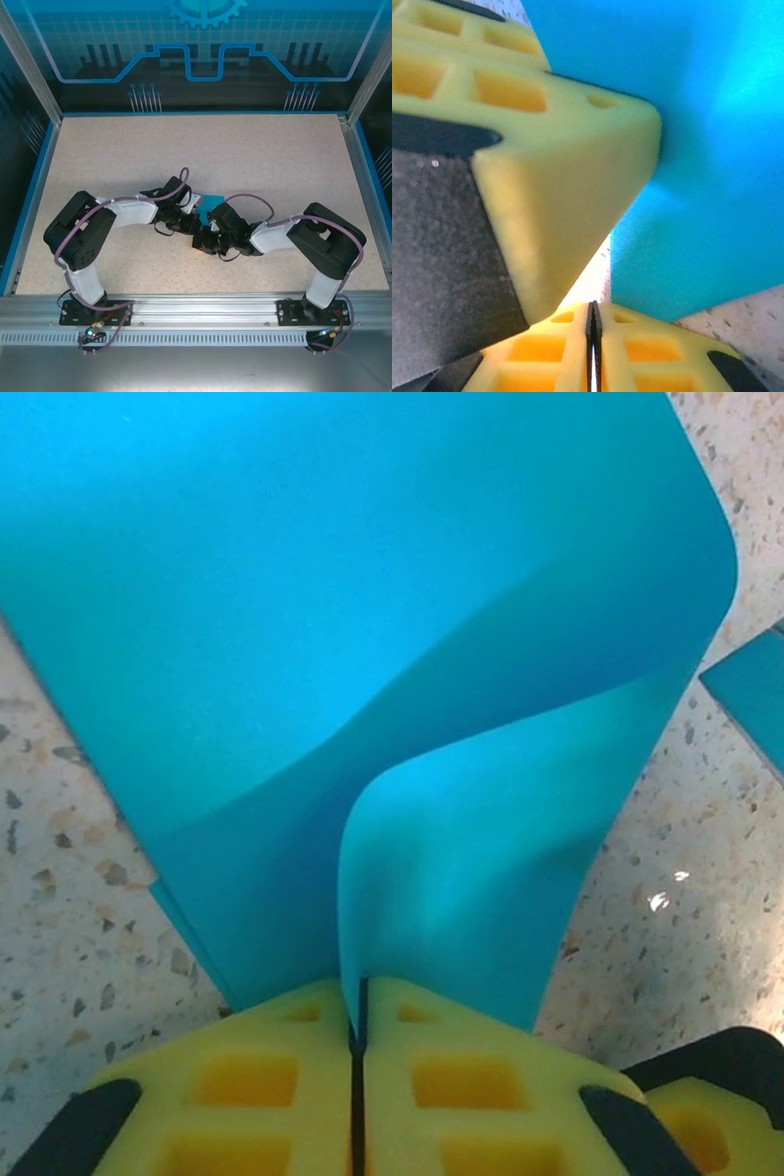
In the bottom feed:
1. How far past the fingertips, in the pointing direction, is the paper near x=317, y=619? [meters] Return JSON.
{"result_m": 0.016}
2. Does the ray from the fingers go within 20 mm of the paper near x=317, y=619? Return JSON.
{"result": false}
